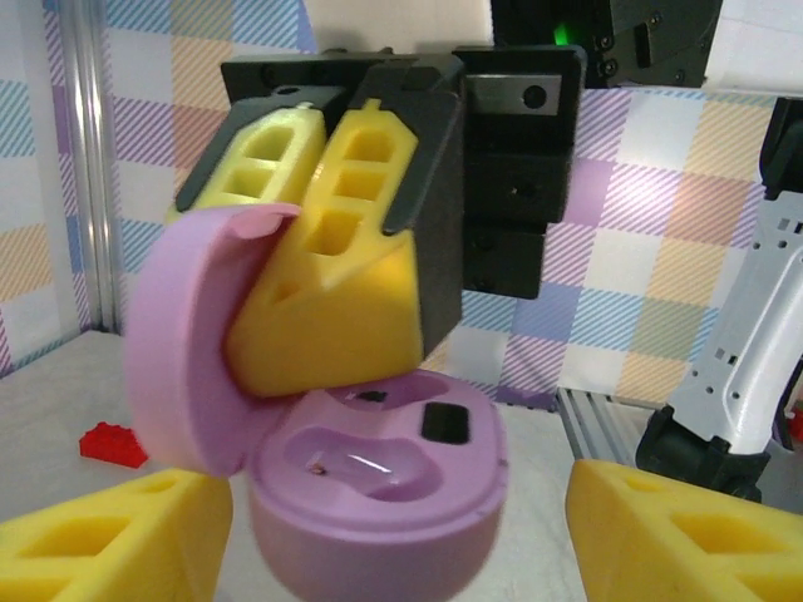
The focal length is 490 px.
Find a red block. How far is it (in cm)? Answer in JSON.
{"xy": [113, 444], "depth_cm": 48.8}
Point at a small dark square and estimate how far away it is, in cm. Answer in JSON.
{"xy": [444, 425], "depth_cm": 8.3}
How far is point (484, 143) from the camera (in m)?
0.133
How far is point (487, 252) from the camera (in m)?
0.143
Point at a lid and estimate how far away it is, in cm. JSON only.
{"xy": [196, 423], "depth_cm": 6.3}
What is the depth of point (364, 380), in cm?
9.4
